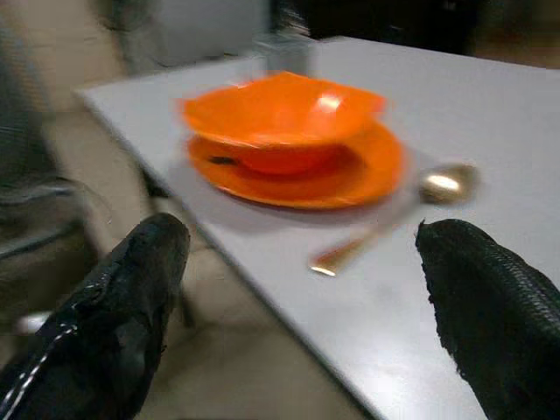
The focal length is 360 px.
the spot at pixel (107,285) depth (from camera) (cm): 6.4
nearer to lens (the spot at pixel (128,387) / the spot at pixel (282,283)): spot at pixel (128,387)
depth to the spot at pixel (446,231) (cm): 8.8
the spot at pixel (478,304)-the spot at pixel (328,306) closer to camera: spot at pixel (478,304)
the spot at pixel (404,406) depth estimate (cm): 17.3
Euclidean distance the spot at pixel (282,283) to the spot at pixel (446,231) (cm): 16.9
